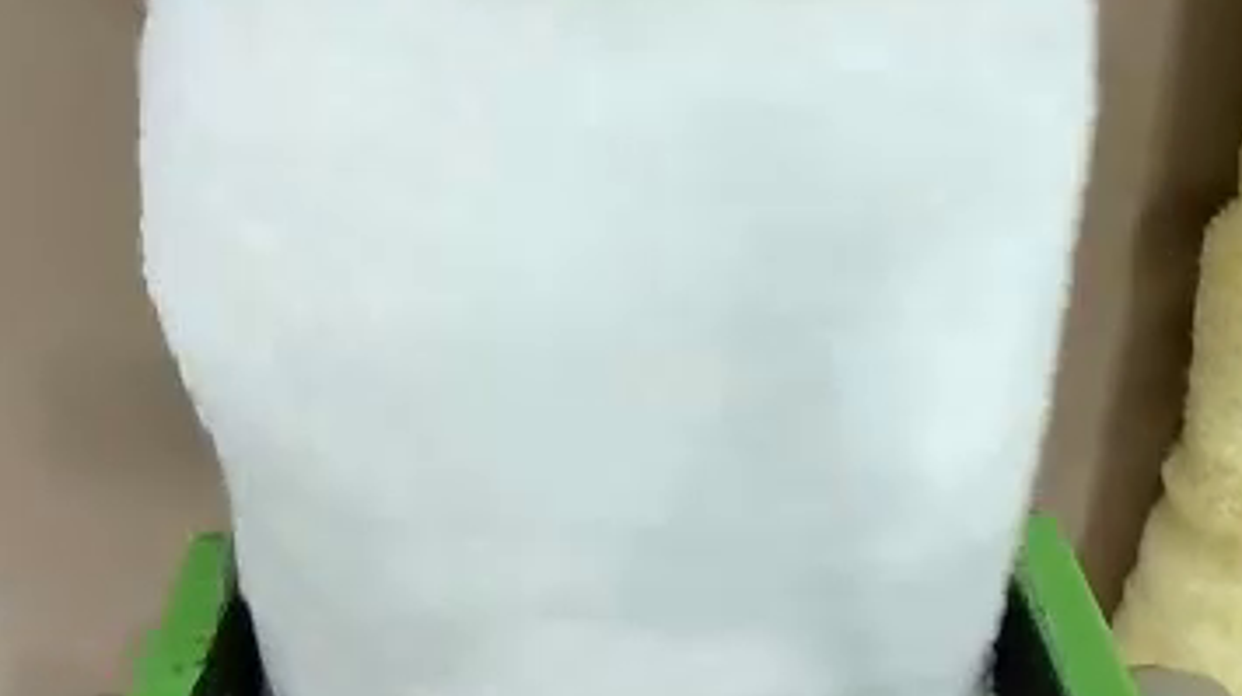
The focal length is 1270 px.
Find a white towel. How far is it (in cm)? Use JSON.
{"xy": [617, 396], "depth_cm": 8.5}
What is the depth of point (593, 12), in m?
0.077
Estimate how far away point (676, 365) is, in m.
0.084
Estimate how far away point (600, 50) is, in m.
0.077
